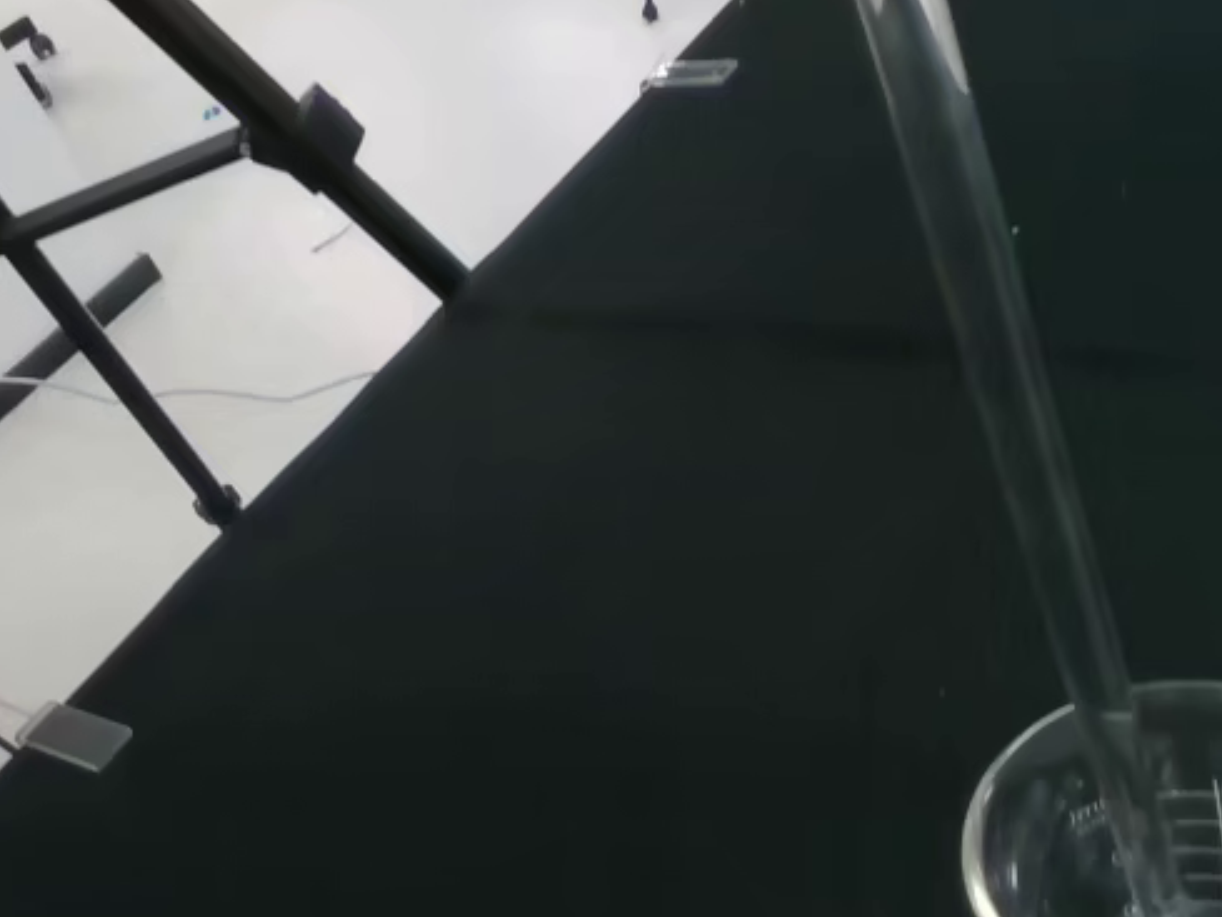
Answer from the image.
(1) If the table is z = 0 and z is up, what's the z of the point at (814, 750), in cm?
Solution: 0.0 cm
